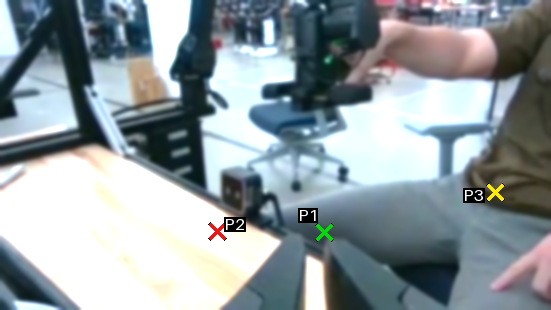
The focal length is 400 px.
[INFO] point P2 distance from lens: 46.0 cm
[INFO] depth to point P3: 58.0 cm
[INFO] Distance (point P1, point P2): 23.1 cm
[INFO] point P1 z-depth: 63.4 cm
